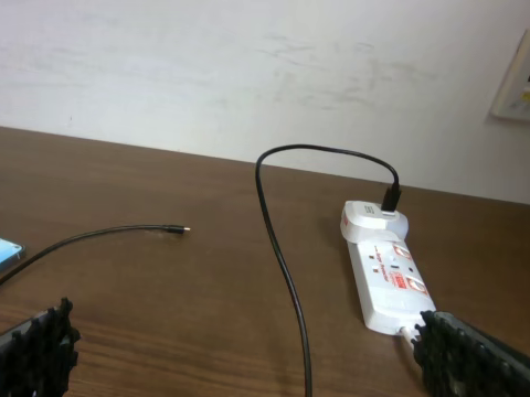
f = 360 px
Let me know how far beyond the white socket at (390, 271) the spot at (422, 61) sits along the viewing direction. 17.4 centimetres
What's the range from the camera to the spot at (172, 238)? 41.0 centimetres
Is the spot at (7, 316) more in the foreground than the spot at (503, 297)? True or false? true
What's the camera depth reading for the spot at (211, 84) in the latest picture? 57.3 centimetres
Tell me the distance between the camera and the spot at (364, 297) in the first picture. 34.6 centimetres
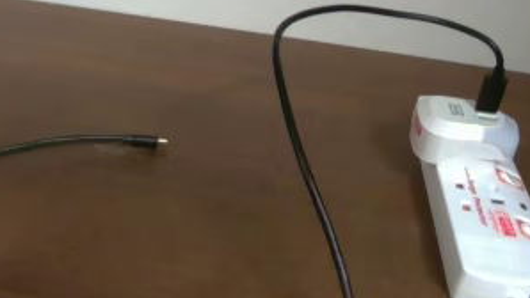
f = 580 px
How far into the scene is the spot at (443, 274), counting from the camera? 35.3 centimetres
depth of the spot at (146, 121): 45.5 centimetres
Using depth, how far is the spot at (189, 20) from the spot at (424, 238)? 36.5 centimetres
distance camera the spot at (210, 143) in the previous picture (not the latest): 62.1 centimetres
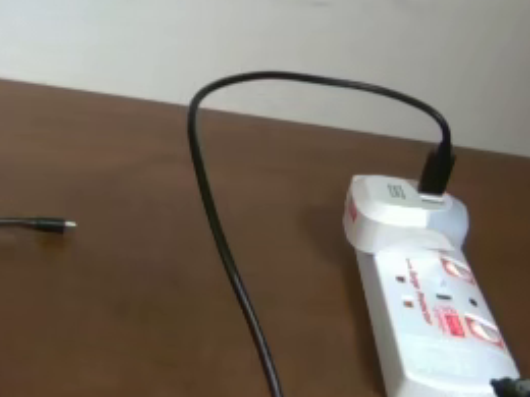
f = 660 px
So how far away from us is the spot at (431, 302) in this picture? 38.1 centimetres
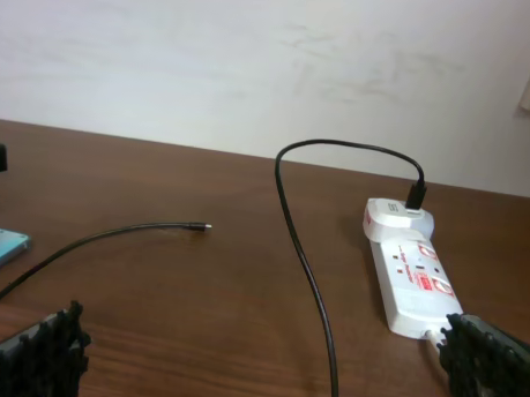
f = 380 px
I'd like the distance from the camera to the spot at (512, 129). 56.7 centimetres
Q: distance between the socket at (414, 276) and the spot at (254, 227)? 18.3 centimetres
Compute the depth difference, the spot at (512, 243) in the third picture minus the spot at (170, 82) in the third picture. -9.8 centimetres
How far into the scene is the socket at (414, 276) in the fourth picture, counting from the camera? 35.5 centimetres
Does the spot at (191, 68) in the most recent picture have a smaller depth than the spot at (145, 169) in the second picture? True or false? false
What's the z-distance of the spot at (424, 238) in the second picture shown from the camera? 37.8 centimetres
